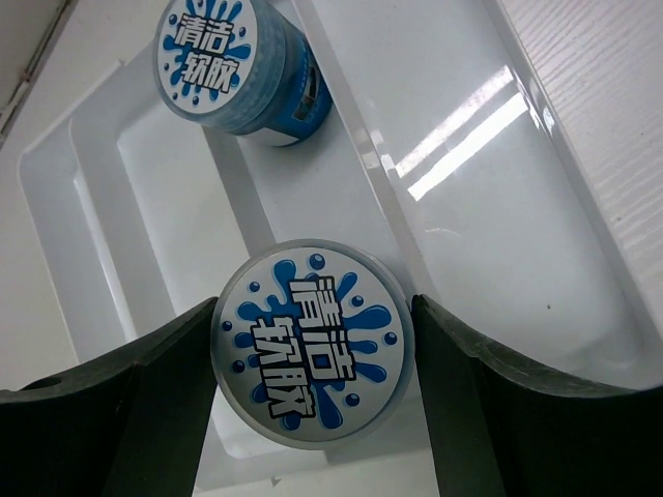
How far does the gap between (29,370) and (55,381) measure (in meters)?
0.418

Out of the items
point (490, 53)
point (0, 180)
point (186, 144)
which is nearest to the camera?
point (490, 53)

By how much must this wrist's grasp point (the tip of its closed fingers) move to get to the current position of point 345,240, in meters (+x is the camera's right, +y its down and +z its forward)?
(0.012, -0.025, 0.087)

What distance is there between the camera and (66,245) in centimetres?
31.1

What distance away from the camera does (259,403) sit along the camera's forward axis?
0.123 meters

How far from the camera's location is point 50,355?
38.2cm

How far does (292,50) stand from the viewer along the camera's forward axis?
0.187 m

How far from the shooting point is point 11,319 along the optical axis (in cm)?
40.9

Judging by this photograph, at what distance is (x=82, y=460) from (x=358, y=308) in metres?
0.075

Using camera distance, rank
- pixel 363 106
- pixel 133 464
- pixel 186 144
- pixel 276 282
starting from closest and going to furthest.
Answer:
pixel 133 464
pixel 276 282
pixel 363 106
pixel 186 144

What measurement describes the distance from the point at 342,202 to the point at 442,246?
6.3 cm

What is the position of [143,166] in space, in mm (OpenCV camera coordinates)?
(-142, -64, 305)

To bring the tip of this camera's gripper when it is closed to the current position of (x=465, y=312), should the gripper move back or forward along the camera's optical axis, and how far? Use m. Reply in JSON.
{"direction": "forward", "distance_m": 0.056}

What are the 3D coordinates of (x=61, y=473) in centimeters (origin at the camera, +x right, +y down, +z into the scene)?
(-4.0, 3.3, 6.0)

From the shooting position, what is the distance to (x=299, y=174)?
24.6 centimetres

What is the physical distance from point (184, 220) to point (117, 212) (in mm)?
51

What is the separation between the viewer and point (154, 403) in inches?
3.39

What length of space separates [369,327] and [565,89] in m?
0.148

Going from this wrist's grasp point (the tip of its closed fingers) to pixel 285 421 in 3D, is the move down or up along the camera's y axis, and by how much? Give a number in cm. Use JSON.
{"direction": "down", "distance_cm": 3.2}

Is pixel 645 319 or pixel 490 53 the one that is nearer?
pixel 645 319

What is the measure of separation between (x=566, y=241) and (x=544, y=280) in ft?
0.065

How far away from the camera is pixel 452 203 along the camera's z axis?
0.206m

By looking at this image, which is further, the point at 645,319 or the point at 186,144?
the point at 186,144

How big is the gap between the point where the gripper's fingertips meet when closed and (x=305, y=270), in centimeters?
3.2

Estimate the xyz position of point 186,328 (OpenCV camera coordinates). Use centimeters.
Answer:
(-3.9, 2.1, 10.9)

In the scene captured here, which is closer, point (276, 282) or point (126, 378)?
point (126, 378)

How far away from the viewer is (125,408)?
74mm
